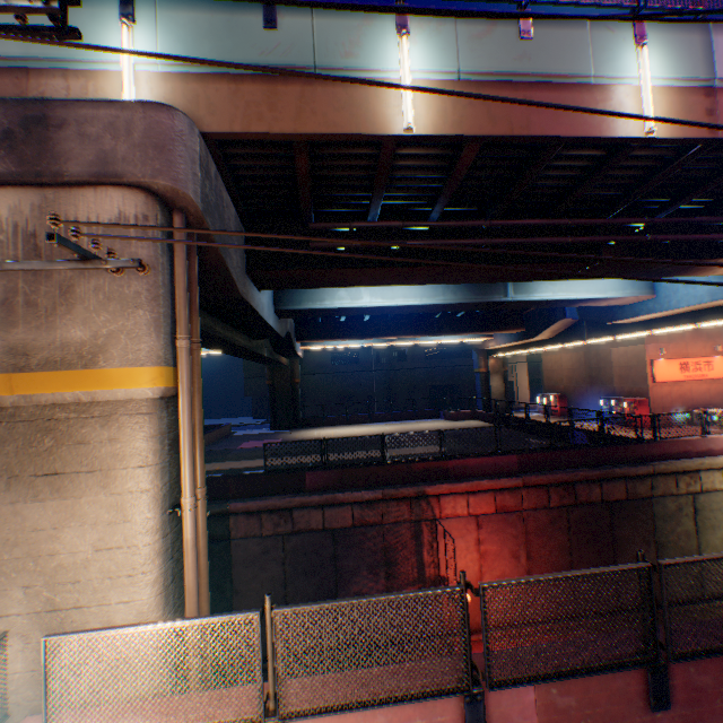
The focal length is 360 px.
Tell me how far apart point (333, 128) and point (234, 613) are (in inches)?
304

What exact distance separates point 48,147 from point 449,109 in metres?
6.85

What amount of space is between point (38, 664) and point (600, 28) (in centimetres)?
1490

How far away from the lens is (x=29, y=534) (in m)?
5.28

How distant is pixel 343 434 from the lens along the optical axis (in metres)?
30.3

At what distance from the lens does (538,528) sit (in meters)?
15.4

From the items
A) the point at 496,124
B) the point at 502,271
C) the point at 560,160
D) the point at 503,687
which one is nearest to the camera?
the point at 503,687

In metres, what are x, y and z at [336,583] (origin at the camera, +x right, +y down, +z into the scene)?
(-1.02, 8.88, 14.47)

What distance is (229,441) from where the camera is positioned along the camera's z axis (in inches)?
1189

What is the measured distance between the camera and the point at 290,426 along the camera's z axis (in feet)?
117

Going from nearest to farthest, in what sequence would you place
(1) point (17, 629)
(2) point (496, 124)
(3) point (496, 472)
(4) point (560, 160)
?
(1) point (17, 629) < (2) point (496, 124) < (4) point (560, 160) < (3) point (496, 472)

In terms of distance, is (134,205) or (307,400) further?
(307,400)

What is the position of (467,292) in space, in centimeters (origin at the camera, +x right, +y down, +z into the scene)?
(473, -311, 1617)

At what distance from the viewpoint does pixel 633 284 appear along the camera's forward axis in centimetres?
1702

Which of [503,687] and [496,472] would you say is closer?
[503,687]

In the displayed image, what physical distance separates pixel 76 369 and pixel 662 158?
43.1ft

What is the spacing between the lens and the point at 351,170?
845 centimetres

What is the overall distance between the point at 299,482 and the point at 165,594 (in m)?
9.21

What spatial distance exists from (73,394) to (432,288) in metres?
13.5

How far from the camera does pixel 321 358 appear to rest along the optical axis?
47500 mm

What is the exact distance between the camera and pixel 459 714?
4285 millimetres

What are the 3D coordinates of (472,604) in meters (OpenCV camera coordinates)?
(4.61, 10.08, 14.97)

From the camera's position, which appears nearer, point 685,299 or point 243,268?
point 243,268
